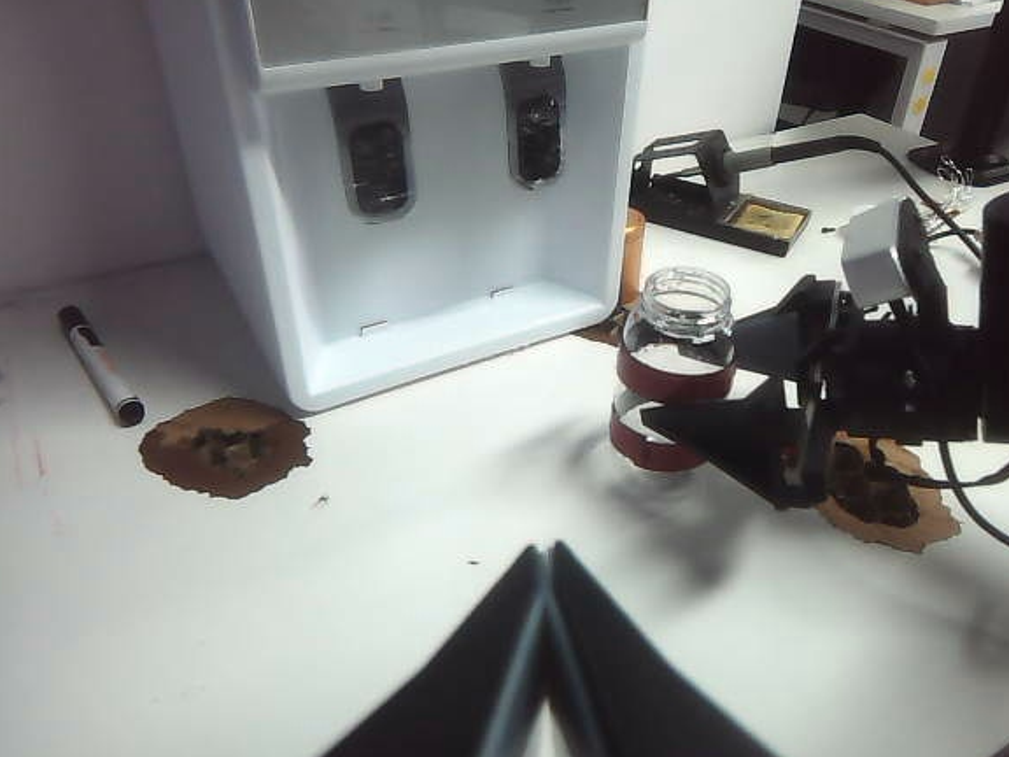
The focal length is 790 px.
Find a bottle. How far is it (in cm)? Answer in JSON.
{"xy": [677, 339], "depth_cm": 40.6}
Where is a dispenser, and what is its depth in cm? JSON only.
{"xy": [405, 120], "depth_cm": 45.6}
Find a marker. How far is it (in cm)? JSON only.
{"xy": [128, 409], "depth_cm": 52.1}
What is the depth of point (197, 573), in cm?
43.0
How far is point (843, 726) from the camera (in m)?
0.36
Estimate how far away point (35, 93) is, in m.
0.59
